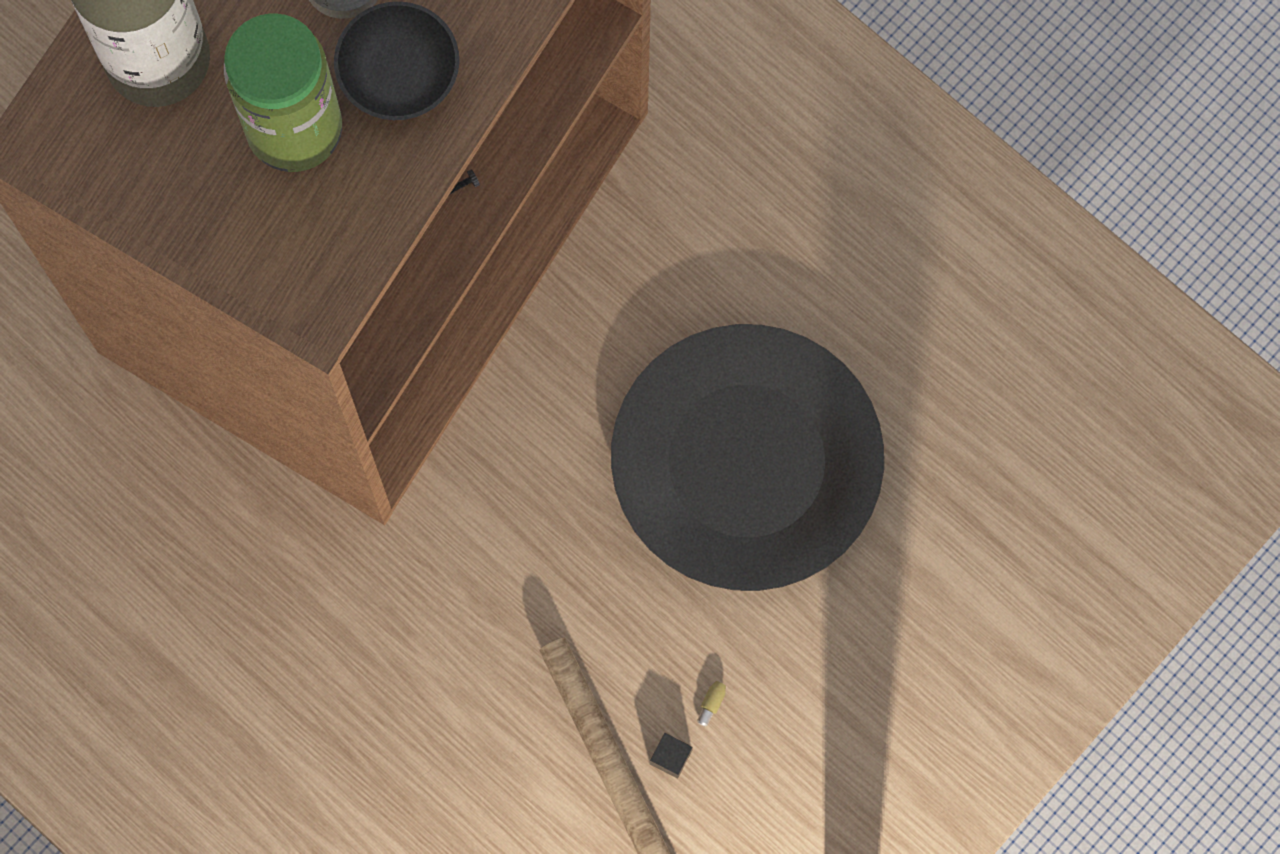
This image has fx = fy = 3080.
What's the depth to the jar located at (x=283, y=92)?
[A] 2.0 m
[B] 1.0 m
A
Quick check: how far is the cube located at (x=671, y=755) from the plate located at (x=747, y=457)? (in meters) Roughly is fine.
0.3 m
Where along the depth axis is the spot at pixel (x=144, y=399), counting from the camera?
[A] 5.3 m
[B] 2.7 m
B
